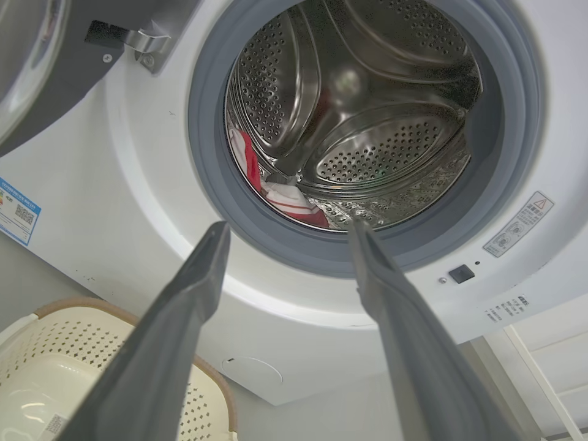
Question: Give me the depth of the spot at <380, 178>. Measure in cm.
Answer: 74.1 cm

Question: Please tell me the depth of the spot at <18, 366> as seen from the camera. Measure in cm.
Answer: 38.3 cm

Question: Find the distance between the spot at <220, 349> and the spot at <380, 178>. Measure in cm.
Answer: 51.6 cm

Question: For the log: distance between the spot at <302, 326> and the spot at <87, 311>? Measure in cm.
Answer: 28.2 cm

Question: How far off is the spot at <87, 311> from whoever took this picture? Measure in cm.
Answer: 38.0 cm

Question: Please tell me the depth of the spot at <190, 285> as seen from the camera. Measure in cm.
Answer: 8.2 cm

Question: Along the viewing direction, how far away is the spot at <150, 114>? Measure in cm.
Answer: 32.0 cm

